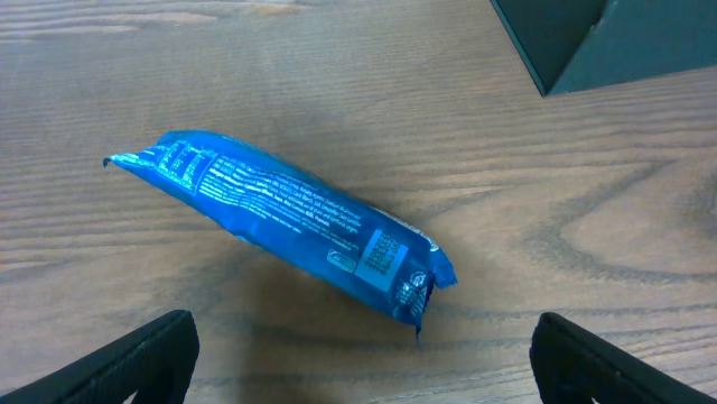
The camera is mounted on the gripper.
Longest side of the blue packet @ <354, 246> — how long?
15.5 cm.
